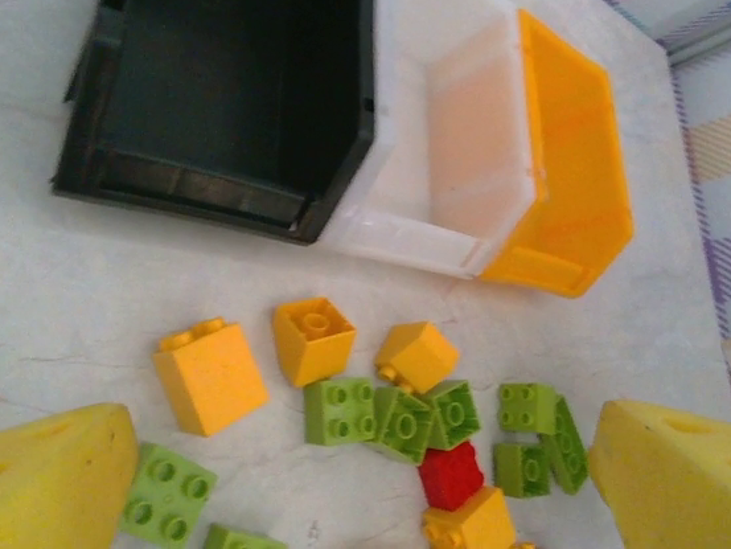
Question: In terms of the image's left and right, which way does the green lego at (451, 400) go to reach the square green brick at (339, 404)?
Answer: left

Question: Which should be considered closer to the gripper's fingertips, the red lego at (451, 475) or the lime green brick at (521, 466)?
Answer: the red lego

